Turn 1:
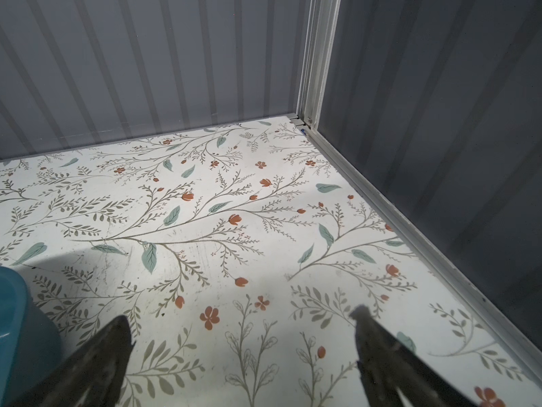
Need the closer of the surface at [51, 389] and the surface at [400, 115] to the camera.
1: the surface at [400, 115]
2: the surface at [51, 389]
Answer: 2: the surface at [51, 389]
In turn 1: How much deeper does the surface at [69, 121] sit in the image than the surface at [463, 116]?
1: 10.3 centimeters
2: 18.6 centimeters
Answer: 1: 10.3 centimeters
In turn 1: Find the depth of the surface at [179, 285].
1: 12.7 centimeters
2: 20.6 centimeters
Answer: 2: 20.6 centimeters
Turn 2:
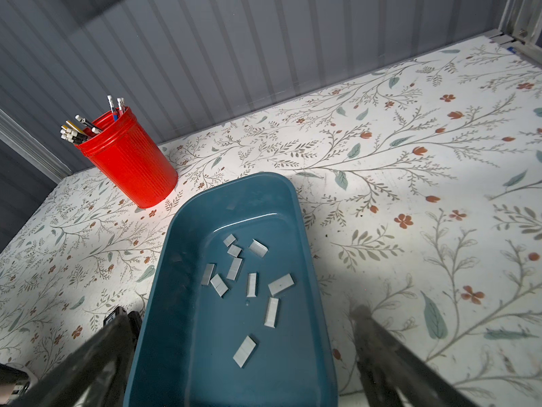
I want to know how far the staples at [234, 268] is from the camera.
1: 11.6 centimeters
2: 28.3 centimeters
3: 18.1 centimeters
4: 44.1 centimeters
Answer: 2: 28.3 centimeters
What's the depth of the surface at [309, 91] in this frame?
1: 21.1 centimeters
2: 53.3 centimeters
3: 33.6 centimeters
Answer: 2: 53.3 centimeters
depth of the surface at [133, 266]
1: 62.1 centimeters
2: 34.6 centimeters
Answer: 2: 34.6 centimeters
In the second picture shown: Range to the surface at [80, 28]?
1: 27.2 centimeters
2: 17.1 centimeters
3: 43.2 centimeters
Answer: 3: 43.2 centimeters
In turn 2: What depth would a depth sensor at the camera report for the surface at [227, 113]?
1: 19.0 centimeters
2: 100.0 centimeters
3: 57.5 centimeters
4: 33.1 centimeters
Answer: 3: 57.5 centimeters
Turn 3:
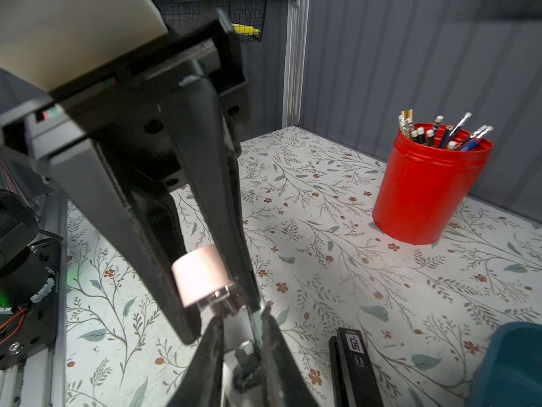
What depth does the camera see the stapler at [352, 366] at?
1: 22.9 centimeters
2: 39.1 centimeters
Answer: 1: 22.9 centimeters
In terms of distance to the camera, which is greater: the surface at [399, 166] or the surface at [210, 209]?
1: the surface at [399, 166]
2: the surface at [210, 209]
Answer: 1: the surface at [399, 166]
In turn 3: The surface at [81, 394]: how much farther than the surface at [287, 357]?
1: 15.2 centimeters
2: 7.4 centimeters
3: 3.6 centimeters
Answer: 1: 15.2 centimeters
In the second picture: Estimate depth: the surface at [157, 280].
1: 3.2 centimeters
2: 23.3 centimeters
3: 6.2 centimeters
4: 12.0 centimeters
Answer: 2: 23.3 centimeters
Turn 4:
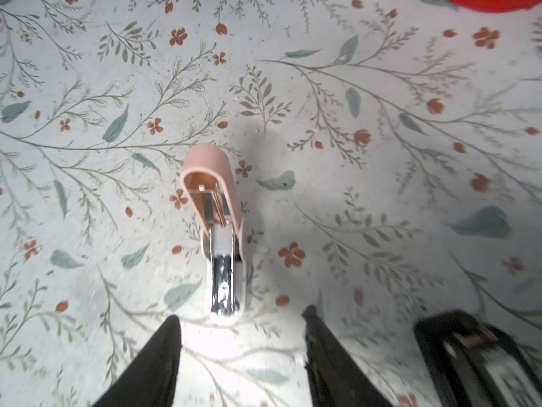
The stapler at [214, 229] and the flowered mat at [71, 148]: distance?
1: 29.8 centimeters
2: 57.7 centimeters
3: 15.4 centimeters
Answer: 3: 15.4 centimeters
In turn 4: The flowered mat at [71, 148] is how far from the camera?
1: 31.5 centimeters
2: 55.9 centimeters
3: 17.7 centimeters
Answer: 3: 17.7 centimeters
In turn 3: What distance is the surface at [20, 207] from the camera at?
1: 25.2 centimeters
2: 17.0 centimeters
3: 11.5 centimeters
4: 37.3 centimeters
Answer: 1: 25.2 centimeters
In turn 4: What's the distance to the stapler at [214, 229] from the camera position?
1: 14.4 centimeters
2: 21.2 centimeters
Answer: 1: 14.4 centimeters
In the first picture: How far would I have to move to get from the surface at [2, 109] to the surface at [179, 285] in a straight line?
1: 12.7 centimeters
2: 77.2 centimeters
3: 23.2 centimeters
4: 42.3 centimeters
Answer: 4: 42.3 centimeters
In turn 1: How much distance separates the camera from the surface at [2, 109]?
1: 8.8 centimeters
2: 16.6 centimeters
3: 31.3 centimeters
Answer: 3: 31.3 centimeters
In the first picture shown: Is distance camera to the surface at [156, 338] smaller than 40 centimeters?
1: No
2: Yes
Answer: 2: Yes
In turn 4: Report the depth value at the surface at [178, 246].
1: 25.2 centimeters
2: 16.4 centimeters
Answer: 2: 16.4 centimeters
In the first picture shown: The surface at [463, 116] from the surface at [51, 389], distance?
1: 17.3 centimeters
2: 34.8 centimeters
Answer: 2: 34.8 centimeters
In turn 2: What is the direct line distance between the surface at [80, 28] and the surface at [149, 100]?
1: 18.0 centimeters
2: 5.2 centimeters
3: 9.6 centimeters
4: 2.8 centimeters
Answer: 1: 18.0 centimeters
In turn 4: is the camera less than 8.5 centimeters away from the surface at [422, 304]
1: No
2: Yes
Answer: 1: No
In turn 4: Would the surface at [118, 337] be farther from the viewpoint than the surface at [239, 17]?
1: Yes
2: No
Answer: 2: No
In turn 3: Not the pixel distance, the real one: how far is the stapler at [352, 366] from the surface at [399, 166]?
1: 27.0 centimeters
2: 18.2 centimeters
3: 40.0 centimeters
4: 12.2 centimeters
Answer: 1: 27.0 centimeters
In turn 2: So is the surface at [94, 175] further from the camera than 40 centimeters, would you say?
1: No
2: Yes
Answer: 2: Yes
